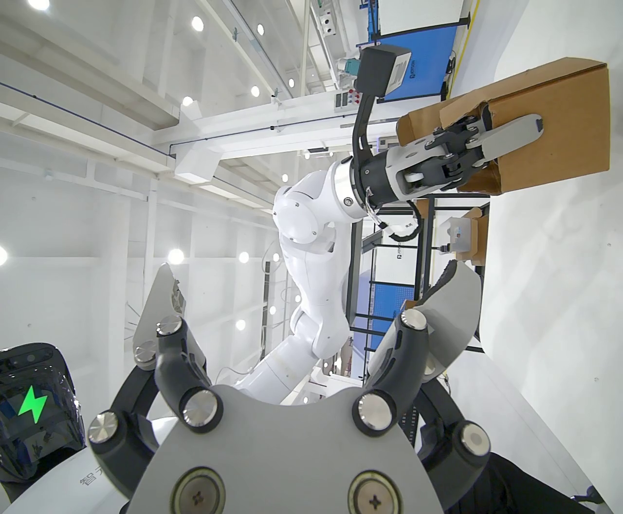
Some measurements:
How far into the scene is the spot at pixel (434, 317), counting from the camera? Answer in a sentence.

The camera sees the spot at pixel (434, 317) at a depth of 79mm.

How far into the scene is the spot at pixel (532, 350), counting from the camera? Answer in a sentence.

The camera sees the spot at pixel (532, 350) at a depth of 291mm.

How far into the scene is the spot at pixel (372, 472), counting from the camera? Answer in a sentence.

The camera sees the spot at pixel (372, 472) at a depth of 48mm.

